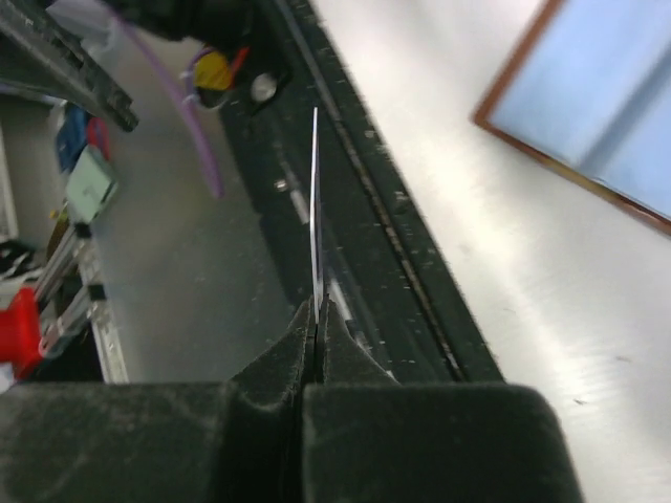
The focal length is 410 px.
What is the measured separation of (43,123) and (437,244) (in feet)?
8.965

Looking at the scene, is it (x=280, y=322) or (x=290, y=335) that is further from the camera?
(x=280, y=322)

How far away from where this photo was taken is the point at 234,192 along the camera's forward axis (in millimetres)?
449

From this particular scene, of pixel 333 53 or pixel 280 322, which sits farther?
pixel 280 322

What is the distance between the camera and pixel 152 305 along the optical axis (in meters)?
0.570

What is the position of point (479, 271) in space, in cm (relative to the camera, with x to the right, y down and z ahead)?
(9.7, 1.2, 28.1)

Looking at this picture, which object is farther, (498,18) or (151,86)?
(151,86)

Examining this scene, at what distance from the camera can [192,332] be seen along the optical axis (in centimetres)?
50.7

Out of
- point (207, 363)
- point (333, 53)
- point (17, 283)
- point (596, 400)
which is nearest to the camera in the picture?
point (596, 400)

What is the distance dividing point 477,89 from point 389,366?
0.707 ft

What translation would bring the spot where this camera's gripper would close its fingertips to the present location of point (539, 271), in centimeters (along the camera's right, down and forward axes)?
(13.2, -0.8, 10.8)

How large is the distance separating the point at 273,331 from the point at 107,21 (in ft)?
1.911

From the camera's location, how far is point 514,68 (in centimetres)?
25.5

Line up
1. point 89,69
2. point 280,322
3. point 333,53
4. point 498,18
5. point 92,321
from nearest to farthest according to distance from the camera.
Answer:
point 89,69, point 498,18, point 333,53, point 280,322, point 92,321

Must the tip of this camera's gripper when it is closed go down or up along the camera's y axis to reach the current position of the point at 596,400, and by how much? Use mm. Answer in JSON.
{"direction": "down", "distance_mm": 67}

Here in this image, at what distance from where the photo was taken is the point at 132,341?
2.011 feet

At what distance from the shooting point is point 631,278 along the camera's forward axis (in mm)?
227

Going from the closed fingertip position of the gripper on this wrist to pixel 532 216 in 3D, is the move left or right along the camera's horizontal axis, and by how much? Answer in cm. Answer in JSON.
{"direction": "right", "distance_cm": 12.9}

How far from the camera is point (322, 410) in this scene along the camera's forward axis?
1.33 inches

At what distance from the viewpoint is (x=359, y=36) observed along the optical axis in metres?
0.340

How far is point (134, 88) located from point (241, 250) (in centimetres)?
34.0

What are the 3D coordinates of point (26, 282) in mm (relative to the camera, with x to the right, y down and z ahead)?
(-1317, 121, 1719)

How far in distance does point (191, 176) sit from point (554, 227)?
0.407 metres

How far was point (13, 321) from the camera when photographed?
2.699 feet

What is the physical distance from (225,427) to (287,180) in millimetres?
369

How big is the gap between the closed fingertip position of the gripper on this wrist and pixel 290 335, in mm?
44

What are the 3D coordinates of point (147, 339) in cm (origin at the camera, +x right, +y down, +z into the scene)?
(-27.3, 12.2, 58.4)
